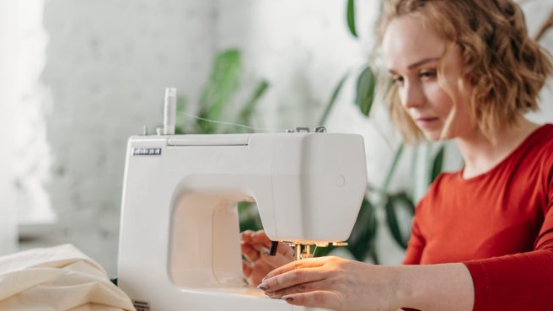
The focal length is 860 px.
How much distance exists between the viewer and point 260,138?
4.63 ft

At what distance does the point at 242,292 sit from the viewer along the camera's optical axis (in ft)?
4.72

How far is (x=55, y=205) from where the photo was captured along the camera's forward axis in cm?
328

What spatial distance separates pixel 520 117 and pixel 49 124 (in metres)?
1.98

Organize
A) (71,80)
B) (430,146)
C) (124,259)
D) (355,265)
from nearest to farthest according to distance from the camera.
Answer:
(355,265), (124,259), (430,146), (71,80)

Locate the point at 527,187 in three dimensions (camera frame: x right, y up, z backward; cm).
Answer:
(50, -6, -172)

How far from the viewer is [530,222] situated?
170cm

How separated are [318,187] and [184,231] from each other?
32 cm

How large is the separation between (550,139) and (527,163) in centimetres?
7

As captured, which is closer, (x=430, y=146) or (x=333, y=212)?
(x=333, y=212)

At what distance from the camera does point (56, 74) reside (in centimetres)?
328

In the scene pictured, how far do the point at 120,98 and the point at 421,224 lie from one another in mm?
1815

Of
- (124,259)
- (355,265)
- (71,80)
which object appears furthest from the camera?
(71,80)

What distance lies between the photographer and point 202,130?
3.47 metres

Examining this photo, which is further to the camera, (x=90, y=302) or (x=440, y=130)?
(x=440, y=130)

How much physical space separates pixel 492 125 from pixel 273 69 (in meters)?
1.84

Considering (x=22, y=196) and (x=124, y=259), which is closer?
(x=124, y=259)

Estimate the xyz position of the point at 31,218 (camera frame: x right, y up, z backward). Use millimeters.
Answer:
(-933, -241, -3253)

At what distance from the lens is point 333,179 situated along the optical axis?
1352 mm

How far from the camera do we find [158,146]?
5.16 ft

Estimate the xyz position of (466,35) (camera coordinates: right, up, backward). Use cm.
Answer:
(39, 25, -178)

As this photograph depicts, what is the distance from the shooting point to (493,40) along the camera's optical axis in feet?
5.96

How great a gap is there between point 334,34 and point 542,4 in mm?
921
